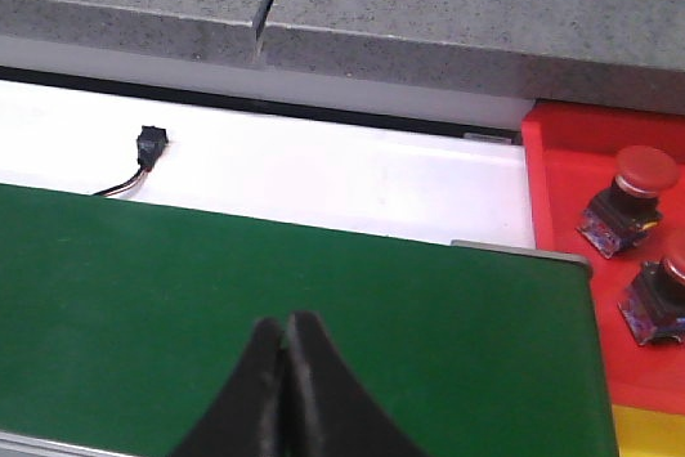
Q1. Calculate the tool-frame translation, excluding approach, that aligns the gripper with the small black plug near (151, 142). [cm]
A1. 11.2 cm to the left, then 7.3 cm down.

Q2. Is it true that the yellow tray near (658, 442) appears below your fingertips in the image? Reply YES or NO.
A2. YES.

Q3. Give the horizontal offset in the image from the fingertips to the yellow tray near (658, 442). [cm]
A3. 20.4 cm to the right.

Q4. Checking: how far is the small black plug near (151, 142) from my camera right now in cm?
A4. 51.9 cm.

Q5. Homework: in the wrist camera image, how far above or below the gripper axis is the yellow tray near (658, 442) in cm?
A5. 18.2 cm down.

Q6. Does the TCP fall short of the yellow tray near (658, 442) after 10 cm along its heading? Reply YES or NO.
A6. YES.

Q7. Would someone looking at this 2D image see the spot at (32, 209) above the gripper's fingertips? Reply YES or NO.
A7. YES.

